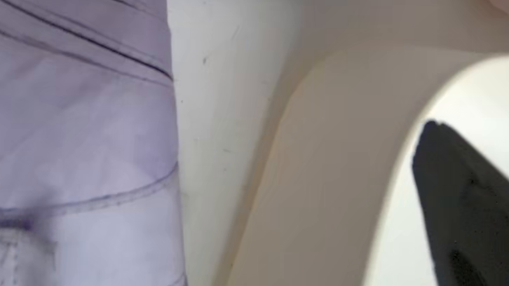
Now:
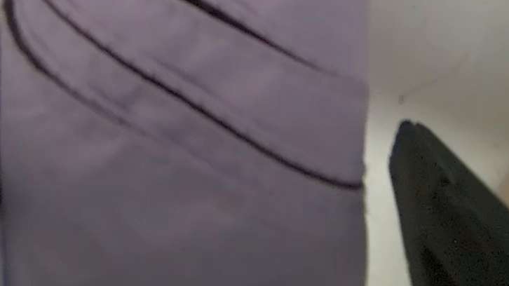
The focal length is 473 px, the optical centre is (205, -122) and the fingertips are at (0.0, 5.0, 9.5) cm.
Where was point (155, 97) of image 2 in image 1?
[57, 33]
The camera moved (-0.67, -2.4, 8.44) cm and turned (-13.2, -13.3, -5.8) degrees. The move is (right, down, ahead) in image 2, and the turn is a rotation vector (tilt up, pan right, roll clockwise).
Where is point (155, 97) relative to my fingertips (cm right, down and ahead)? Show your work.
In image 1: (57, 33)
Lens distortion: small
Corrected for the turn = (57, 33) rotated by (13.2, 13.3, 5.8) degrees = (167, -94)
Parallax in y = -94 - 97 = -191 px
Pixels from centre = -94 - (-122) = 28 px
Depth = (focal length * move down - pixels from centre * move ahead) / parallax = (473 * (-2.4) - 28 * 8.44) / (-191) = (-1135.2 - 236.32) / (-191) = -1371.52 / (-191) = 7.2 cm
Right of the camera ≈ -0.8 cm
Down from the camera ≈ 3.1 cm
From the fingertips = (right, down, depth) - fingertips = (-0.8, 3.1, 7.2) - (0.0, 5.0, 9.5) = (-0.8, -1.9, -2.3) cm
Would closing now pinch that exact spot? no
